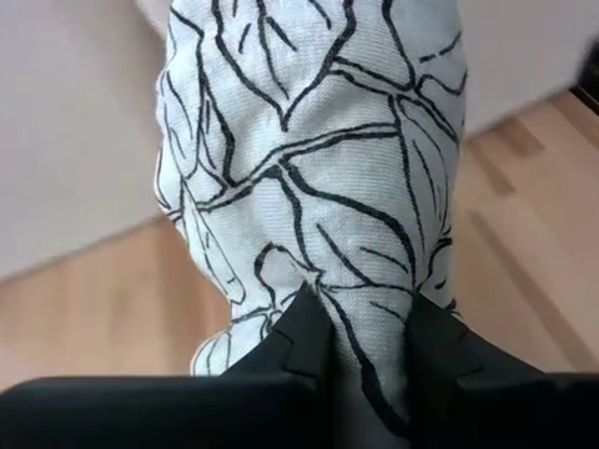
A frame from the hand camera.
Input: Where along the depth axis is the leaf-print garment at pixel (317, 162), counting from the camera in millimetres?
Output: about 83 millimetres
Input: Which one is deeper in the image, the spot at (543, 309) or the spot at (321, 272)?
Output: the spot at (543, 309)
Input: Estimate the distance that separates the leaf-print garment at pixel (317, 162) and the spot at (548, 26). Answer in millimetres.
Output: about 282 millimetres
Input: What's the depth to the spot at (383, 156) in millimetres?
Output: about 83 millimetres
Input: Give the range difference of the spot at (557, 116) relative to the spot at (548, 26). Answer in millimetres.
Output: about 63 millimetres
